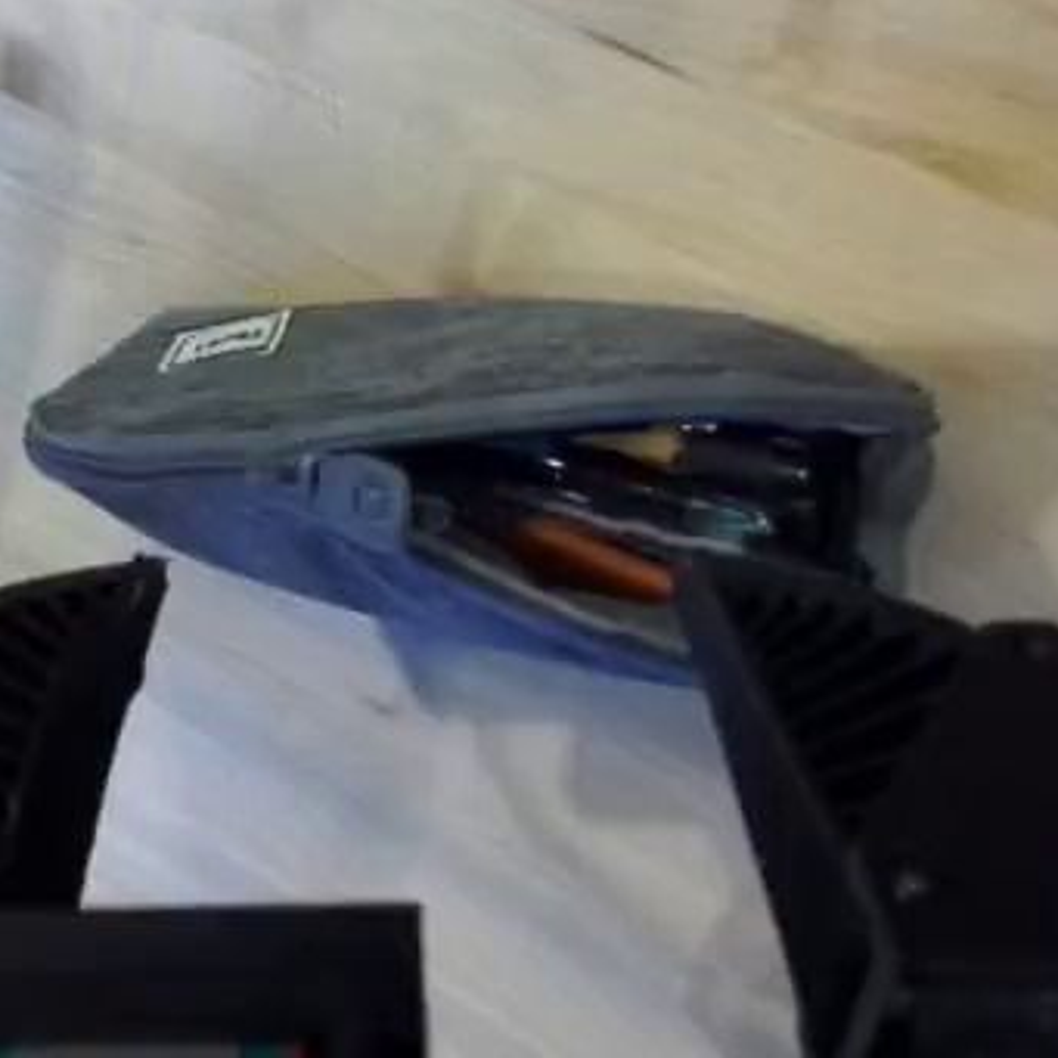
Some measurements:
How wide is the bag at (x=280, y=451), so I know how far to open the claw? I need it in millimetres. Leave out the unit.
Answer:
86
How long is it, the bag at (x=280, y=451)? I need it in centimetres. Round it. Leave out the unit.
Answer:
23
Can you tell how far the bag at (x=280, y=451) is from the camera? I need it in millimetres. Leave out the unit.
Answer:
259
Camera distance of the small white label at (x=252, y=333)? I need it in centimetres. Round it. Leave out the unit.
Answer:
32
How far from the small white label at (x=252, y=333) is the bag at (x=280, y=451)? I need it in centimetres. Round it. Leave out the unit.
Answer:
7
